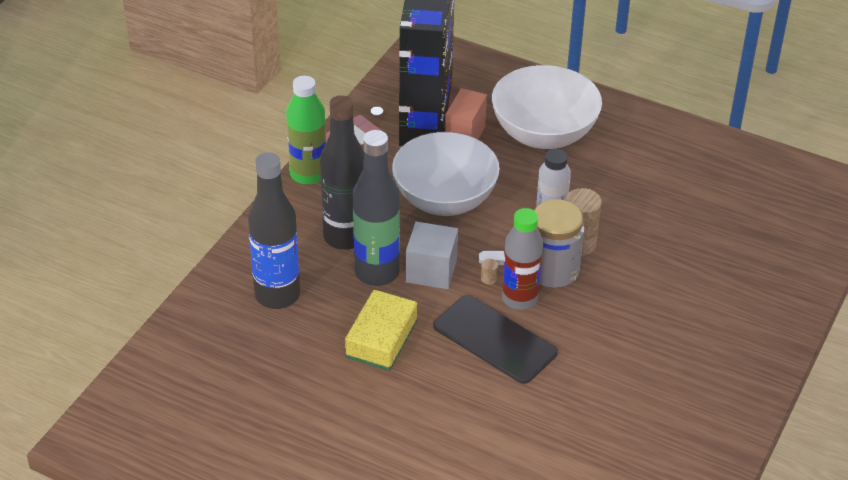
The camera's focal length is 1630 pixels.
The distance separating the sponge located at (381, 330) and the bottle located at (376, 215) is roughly 15 centimeters.
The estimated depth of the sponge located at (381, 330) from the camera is 204 centimeters.
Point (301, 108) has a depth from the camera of 221 centimeters.
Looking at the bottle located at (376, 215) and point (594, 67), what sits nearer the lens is the bottle located at (376, 215).
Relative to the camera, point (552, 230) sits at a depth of 208 centimeters.
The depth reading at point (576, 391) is 202 centimeters.
